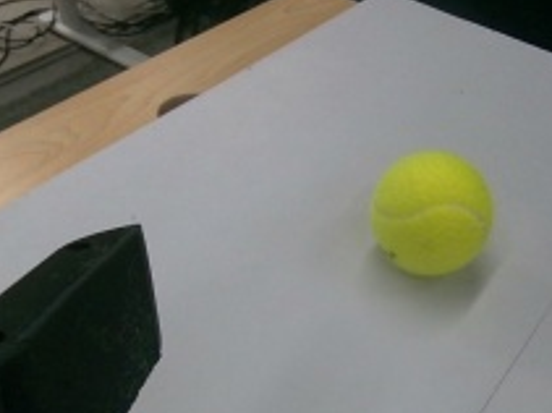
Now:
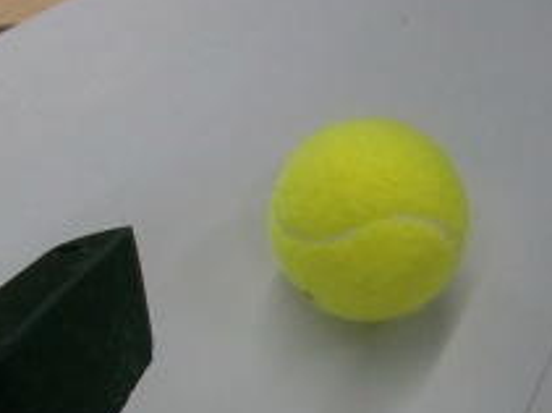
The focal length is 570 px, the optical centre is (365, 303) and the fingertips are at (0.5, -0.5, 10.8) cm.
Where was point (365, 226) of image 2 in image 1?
[429, 209]
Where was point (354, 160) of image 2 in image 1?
[424, 172]
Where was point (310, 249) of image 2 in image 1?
[394, 223]
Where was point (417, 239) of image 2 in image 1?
[459, 218]
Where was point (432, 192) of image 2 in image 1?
[470, 192]
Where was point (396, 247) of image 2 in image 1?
[446, 222]
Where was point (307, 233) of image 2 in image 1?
[393, 214]
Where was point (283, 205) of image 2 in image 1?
[380, 198]
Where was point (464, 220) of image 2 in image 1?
[489, 211]
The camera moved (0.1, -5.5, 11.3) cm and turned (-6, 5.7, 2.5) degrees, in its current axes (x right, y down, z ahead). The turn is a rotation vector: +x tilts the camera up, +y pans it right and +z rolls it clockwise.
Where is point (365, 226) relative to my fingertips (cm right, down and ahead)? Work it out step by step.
Same point in image 1: (429, 209)
Lens distortion: small
With the camera's turn undone = (429, 209) rotated by (6, -5.7, -2.5) degrees = (367, 146)
Disparity in y = 146 - 226 = -80 px
Pixels from centre = 146 - 303 = -157 px
Depth = (focal length * move down - pixels from centre * move ahead) / disparity = (570 * (-5.5) - (-157) * 11.3) / (-80) = (-3135 - (-1774.1)) / (-80) = -1360.9 / (-80) = 17.0 cm
Right of the camera = (x - centre x) * depth / focal length = (365 - 365) * 17.0 / 570 = 0.0 cm
Down from the camera = (y - centre y) * depth / focal length = (226 - 303) * 17.0 / 570 = -2.3 cm
Offset = (right, down, depth) - fingertips = (0.0, -2.3, 17.0) - (0.5, -0.5, 10.8) = (-0.5, -1.8, 6.2) cm
If I closed now, would that point be between the fingertips? no
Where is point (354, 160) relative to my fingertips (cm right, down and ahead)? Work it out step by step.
Same point in image 1: (424, 172)
Lens distortion: small
With the camera's turn undone = (424, 172) rotated by (6, -5.7, -2.5) degrees = (361, 107)
Disparity in y = 107 - 160 = -53 px
Pixels from centre = 107 - 303 = -196 px
Depth = (focal length * move down - pixels from centre * move ahead) / disparity = (570 * (-5.5) - (-196) * 11.3) / (-53) = (-3135 - (-2214.8)) / (-53) = -920.2 / (-53) = 17.4 cm
Right of the camera = (x - centre x) * depth / focal length = (354 - 365) * 17.4 / 570 = -0.3 cm
Down from the camera = (y - centre y) * depth / focal length = (160 - 303) * 17.4 / 570 = -4.4 cm
Offset = (right, down, depth) - fingertips = (-0.3, -4.4, 17.4) - (0.5, -0.5, 10.8) = (-0.8, -3.9, 6.6) cm
If I closed now, would that point be between the fingertips? no
